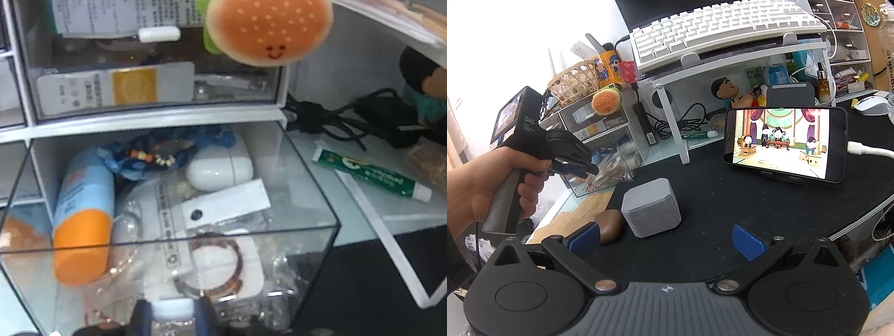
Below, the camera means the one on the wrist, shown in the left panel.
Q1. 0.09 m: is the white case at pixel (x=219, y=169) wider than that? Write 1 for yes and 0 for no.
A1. 0

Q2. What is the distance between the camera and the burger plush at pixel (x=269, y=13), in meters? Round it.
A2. Roughly 0.14 m

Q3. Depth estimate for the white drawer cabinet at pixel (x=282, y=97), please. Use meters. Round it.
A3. Roughly 0.20 m

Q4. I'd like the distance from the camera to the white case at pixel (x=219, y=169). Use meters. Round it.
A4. Roughly 0.22 m

